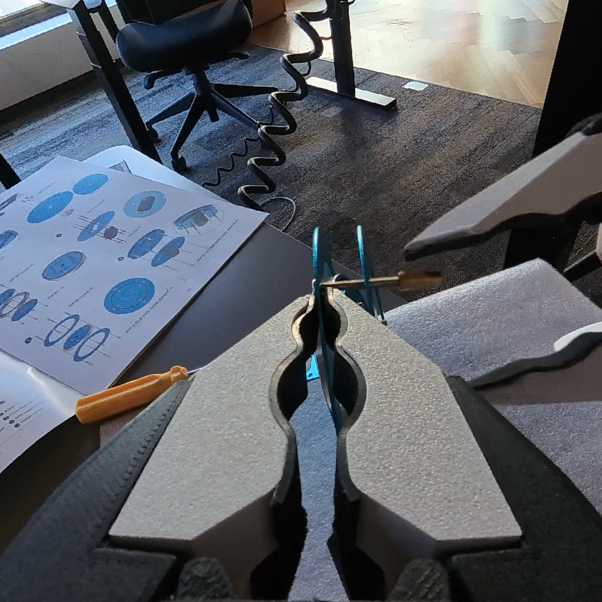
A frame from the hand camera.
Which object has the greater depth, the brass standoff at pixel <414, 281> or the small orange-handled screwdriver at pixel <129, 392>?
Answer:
small orange-handled screwdriver
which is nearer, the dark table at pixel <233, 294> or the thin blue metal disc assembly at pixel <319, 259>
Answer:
thin blue metal disc assembly
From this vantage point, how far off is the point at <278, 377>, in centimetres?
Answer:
9.6
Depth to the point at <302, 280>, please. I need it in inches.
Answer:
13.0
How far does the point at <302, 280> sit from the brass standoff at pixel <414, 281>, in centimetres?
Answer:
18.9
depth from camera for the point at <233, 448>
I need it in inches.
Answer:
3.1
